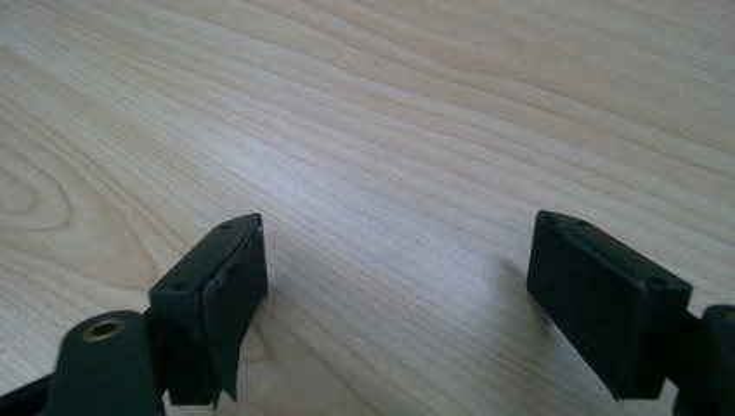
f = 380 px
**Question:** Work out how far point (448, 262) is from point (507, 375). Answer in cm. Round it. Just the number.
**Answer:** 3

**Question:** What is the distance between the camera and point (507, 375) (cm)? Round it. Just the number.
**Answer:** 9

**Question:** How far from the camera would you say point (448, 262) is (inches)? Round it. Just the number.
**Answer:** 4

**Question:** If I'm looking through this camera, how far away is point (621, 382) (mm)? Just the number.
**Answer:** 64

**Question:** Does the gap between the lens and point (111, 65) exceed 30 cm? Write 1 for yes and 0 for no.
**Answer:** 0

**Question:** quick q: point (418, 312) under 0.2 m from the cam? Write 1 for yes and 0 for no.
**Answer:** 1

